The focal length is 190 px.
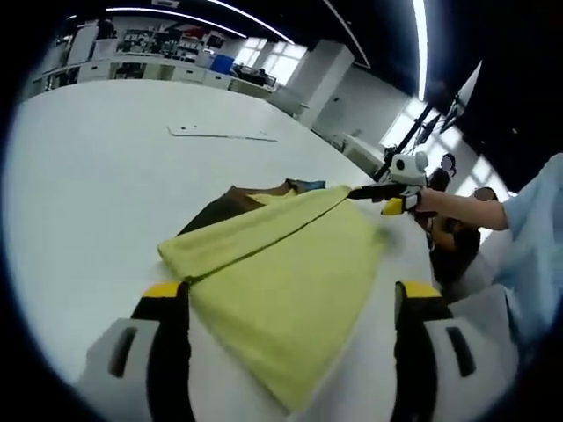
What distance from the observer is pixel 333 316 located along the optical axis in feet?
0.537

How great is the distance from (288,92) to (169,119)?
2693 millimetres

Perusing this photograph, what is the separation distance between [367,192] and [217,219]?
0.316 metres

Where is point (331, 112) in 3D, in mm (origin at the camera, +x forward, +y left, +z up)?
(4365, -1097, 2504)

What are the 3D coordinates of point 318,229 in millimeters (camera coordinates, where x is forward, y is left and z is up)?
(261, -41, -33)

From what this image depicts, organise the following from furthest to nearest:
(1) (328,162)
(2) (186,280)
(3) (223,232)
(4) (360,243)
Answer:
1. (1) (328,162)
2. (4) (360,243)
3. (3) (223,232)
4. (2) (186,280)

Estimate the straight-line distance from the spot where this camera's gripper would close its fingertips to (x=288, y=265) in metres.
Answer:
0.063

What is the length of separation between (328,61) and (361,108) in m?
1.481

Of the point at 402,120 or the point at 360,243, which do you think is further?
the point at 402,120

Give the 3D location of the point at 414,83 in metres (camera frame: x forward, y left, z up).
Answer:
(2.801, -2.877, 2.823)

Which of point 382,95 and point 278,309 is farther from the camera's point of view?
point 382,95

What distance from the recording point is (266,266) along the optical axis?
0.171m

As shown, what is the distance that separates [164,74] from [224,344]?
2598 millimetres

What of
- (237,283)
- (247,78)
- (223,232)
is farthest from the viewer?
(247,78)

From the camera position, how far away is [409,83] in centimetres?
293.8

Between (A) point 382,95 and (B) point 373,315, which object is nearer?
(B) point 373,315

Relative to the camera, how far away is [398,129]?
3652 millimetres

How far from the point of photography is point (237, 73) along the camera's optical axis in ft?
6.566

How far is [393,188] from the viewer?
0.352 metres

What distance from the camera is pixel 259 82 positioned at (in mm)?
2372

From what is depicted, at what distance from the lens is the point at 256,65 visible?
4.582 m

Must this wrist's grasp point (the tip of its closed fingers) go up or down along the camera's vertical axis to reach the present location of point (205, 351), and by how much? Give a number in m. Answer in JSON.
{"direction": "down", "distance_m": 0.055}

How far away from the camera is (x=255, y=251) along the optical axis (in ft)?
0.582

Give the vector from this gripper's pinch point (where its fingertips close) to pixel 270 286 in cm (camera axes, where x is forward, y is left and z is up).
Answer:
(3.1, 1.5, -2.1)

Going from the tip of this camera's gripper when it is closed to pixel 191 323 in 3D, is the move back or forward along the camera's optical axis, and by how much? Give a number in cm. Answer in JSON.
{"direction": "back", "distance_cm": 2.0}

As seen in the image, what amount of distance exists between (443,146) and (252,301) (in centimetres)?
491.3

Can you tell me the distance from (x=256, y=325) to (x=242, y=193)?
16.6cm
